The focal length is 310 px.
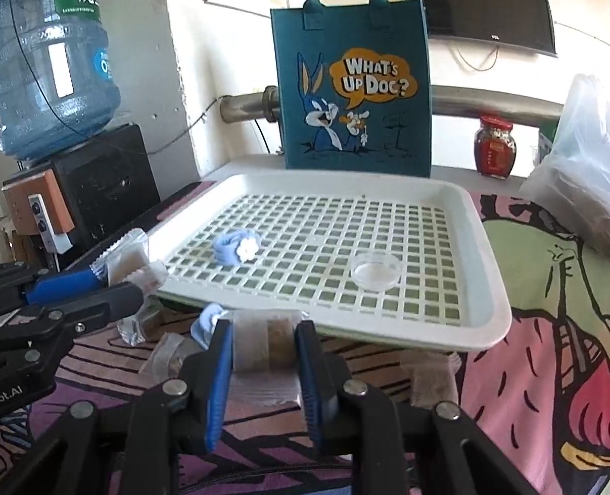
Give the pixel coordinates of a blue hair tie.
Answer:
(232, 247)

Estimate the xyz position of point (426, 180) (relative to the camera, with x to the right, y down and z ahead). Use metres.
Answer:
(0.147, -0.079, 0.347)

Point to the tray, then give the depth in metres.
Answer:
[491,311], 0.163 metres

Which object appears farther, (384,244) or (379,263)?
(384,244)

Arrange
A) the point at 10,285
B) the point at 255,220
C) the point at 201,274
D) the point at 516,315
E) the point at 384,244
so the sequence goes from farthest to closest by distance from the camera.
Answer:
1. the point at 255,220
2. the point at 384,244
3. the point at 201,274
4. the point at 516,315
5. the point at 10,285

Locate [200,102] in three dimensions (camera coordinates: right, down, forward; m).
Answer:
(-0.196, -0.286, 0.533)

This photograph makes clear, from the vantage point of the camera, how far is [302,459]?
0.13m

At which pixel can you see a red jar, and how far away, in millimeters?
(494, 149), 432 millimeters

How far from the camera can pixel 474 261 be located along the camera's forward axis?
219 mm

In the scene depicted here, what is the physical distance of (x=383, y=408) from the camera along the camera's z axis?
0.232 feet

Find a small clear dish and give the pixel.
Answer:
(375,271)

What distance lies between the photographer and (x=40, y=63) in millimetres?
263

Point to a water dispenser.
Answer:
(47, 54)

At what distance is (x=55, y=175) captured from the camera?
0.33 metres

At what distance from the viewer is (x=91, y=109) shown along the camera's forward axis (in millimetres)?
371

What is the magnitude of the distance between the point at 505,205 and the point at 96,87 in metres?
0.63

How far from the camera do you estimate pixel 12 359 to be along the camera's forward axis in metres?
0.07

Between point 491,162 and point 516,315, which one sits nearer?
point 516,315

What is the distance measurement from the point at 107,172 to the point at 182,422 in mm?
501

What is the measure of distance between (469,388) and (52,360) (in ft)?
0.70

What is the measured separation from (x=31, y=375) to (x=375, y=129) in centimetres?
50.4

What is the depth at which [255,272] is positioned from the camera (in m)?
0.26

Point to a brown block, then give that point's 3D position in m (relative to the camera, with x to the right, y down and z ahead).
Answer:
(266,343), at (-0.014, 0.036, 0.111)
